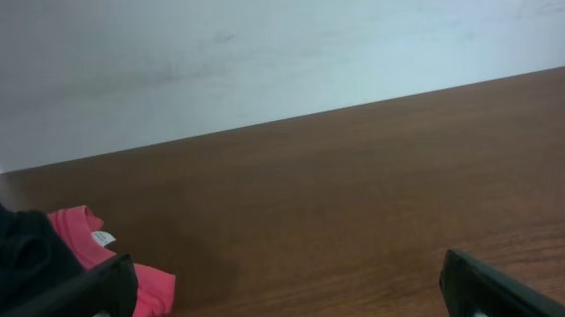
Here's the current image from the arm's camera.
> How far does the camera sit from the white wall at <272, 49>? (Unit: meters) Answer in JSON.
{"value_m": 0.562}
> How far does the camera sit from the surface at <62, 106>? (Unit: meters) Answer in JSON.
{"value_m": 0.580}
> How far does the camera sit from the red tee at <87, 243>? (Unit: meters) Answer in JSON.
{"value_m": 0.276}
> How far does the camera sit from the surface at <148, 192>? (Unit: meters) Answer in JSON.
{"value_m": 0.479}
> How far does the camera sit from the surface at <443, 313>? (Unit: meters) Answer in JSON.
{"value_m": 0.244}
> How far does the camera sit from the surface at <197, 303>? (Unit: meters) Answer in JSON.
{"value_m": 0.294}
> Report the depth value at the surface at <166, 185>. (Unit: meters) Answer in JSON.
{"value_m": 0.487}
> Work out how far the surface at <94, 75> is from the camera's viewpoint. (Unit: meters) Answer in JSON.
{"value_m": 0.558}
